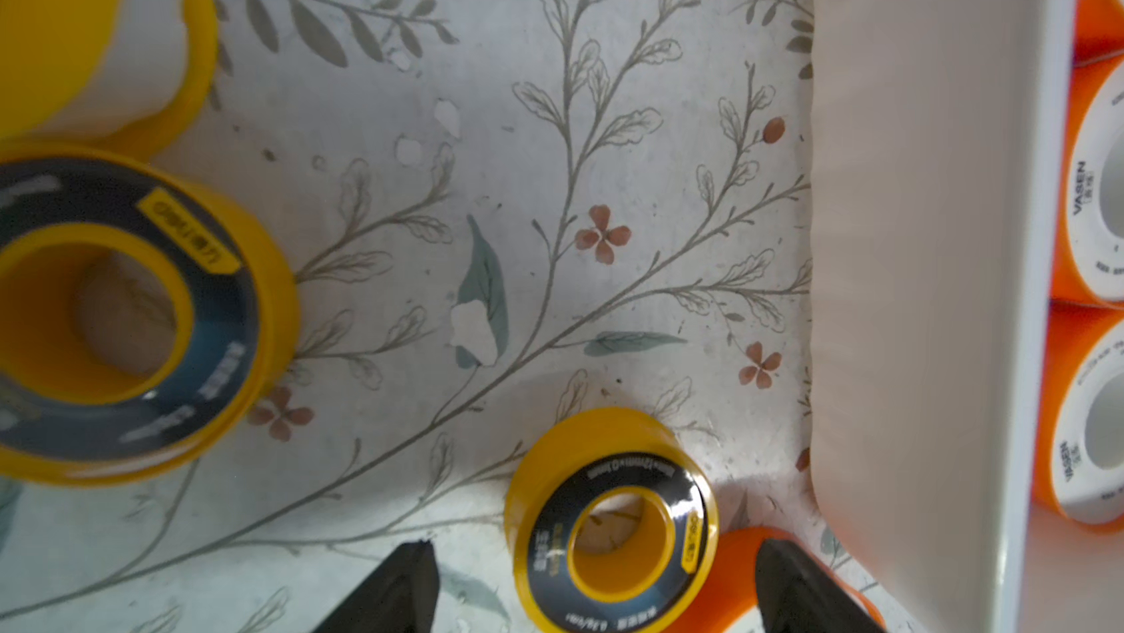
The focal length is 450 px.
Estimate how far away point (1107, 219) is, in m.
0.135
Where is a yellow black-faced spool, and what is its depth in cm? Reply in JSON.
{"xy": [95, 425], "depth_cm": 7.7}
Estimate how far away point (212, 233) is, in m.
0.081
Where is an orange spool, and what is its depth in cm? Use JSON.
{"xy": [1121, 400], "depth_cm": 15.2}
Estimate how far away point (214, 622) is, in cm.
10.5
